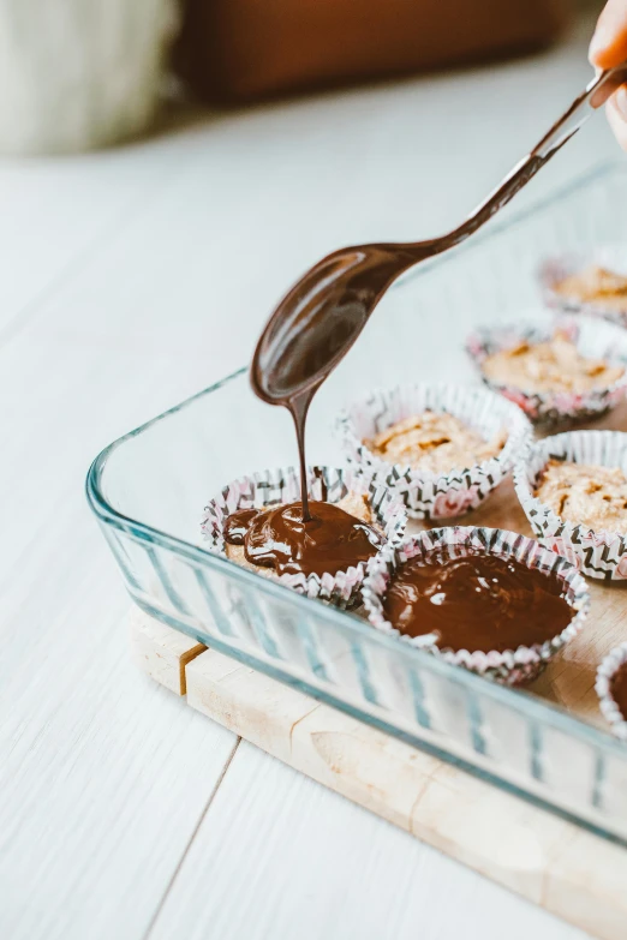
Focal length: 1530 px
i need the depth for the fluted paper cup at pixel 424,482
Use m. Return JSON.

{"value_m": 0.50}

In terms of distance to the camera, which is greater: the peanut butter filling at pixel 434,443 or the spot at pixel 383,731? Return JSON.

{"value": "peanut butter filling at pixel 434,443"}

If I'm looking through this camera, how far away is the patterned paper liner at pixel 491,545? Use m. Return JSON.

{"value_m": 0.48}

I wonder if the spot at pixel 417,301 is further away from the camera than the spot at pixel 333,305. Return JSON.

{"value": true}

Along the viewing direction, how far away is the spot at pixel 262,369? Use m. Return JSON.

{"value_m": 0.44}

